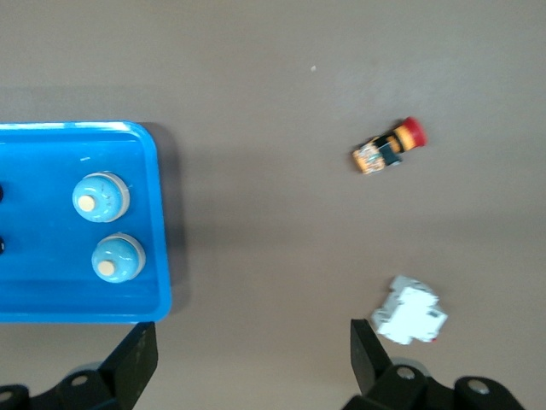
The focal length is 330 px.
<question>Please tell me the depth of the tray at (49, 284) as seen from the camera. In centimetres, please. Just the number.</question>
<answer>46.6</answer>
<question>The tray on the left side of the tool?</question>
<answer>Yes.</answer>
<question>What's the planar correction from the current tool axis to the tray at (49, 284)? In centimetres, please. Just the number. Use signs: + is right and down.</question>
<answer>(-30.7, 8.5)</answer>
